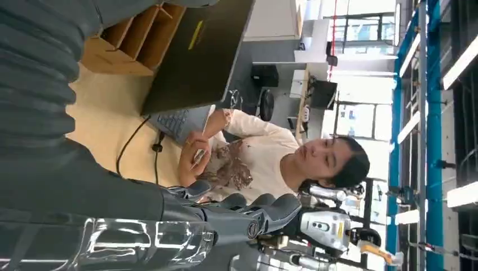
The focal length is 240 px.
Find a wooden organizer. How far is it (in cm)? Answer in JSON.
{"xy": [125, 51], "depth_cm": 35.6}
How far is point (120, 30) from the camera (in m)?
0.339
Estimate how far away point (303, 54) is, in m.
5.209
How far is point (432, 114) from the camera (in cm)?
375.8
